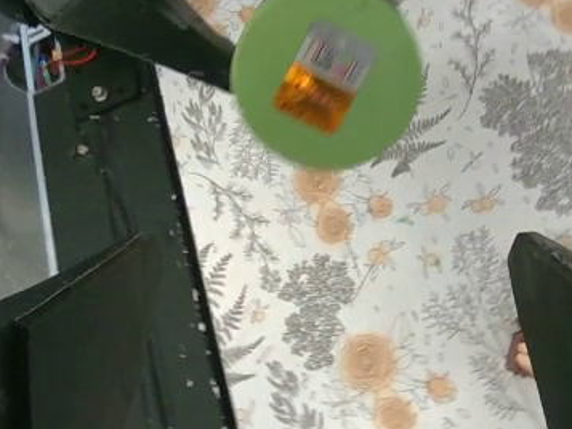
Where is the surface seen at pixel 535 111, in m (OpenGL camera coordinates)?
(0.191, 0.079, -0.460)

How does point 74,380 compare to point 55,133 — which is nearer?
point 74,380

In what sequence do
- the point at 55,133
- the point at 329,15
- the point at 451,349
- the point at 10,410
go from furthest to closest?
the point at 55,133
the point at 451,349
the point at 329,15
the point at 10,410

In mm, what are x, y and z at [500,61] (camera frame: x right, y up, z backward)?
(170, 121, -478)

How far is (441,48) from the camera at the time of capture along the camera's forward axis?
19.55 inches

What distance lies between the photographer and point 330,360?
18.52 inches

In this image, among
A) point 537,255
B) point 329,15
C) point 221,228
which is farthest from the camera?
point 221,228

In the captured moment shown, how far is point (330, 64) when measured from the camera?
0.156 metres

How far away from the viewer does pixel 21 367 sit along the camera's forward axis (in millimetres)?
92

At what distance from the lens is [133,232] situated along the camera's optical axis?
1.807 feet

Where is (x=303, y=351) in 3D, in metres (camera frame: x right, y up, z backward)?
(0.014, -0.102, -0.479)

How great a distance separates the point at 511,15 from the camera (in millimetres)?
483

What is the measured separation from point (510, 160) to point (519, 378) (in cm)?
15.6

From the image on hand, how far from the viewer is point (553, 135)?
1.481 feet

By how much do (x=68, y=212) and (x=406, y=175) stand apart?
0.302 meters

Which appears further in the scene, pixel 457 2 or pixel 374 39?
pixel 457 2

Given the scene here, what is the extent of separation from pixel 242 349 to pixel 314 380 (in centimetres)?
6.2

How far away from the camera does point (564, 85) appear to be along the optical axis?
1.499ft

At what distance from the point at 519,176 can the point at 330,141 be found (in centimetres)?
33.3

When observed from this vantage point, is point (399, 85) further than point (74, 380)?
Yes

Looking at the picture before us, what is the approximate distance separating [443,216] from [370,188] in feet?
0.200

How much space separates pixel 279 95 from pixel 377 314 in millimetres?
332

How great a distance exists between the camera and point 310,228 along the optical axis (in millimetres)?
500
